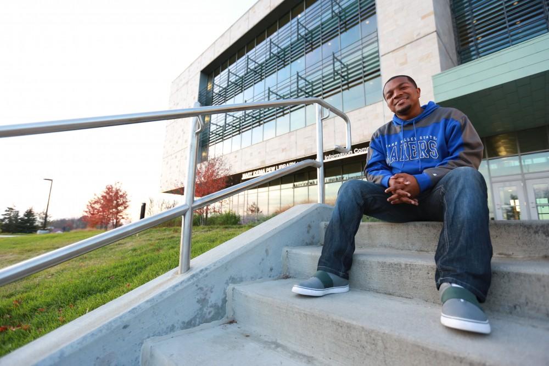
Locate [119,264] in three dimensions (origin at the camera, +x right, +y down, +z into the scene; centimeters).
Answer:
(-209, 110, 339)

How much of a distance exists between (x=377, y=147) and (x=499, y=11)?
11.7 m

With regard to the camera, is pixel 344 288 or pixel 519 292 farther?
pixel 344 288

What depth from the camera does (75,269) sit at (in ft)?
12.1

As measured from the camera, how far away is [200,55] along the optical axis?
75.1ft

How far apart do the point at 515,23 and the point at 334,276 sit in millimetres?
12497

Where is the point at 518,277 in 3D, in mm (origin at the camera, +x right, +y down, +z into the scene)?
(995, 385, 1023)

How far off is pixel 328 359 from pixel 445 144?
61.6 inches

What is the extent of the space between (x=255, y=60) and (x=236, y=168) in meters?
8.12

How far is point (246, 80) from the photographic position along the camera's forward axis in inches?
739

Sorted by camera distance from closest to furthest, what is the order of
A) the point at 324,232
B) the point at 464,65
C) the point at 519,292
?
the point at 519,292
the point at 324,232
the point at 464,65

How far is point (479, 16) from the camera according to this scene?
963 cm

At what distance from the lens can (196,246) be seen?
3887 mm

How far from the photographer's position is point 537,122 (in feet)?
25.9

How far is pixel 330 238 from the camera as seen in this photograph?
1.51 metres

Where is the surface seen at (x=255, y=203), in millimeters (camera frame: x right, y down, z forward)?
(-1302, 1396, 17250)

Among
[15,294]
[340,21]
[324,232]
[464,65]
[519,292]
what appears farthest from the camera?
[340,21]

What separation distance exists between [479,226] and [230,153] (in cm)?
1745

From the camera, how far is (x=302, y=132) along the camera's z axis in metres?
13.3

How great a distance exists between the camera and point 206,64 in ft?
71.4

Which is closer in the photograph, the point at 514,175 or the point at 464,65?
the point at 464,65

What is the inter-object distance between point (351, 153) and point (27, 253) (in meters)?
11.4

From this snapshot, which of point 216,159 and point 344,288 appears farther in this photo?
point 216,159
